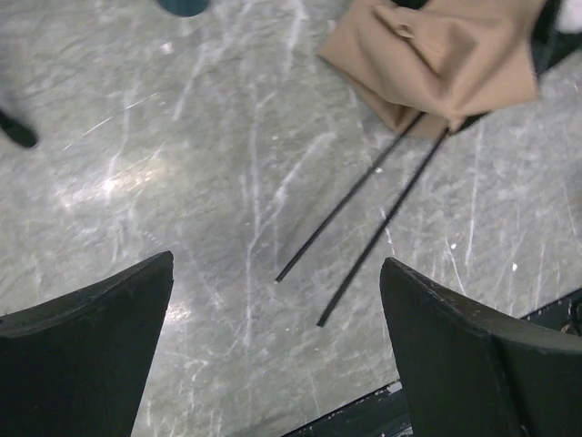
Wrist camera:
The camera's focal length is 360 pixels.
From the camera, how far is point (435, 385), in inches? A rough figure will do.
around 4 inches
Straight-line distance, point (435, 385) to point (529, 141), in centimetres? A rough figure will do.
around 50 centimetres
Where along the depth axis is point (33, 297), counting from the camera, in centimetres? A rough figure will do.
around 32 centimetres
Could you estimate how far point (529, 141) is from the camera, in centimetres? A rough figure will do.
around 47 centimetres
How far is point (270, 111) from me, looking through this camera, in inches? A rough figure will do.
around 15 inches
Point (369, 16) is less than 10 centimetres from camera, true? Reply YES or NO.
NO
